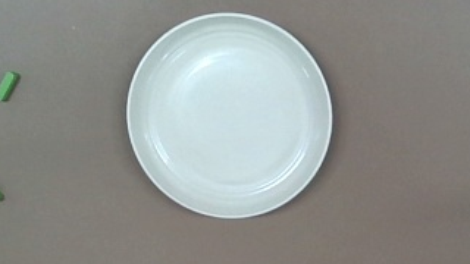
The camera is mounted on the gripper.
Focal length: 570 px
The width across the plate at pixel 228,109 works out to 19.8 centimetres.
